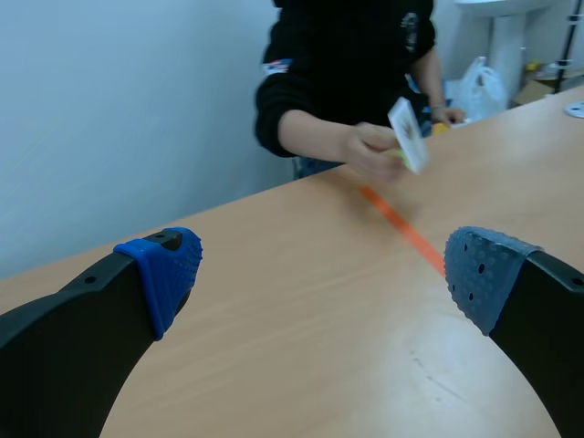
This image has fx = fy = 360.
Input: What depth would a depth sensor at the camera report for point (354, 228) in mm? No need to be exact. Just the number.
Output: 514
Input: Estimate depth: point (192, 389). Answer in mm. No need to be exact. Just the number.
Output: 363
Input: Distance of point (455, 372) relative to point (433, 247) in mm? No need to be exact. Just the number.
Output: 170
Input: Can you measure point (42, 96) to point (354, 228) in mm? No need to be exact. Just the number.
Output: 697
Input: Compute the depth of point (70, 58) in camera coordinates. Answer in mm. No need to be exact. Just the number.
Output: 734
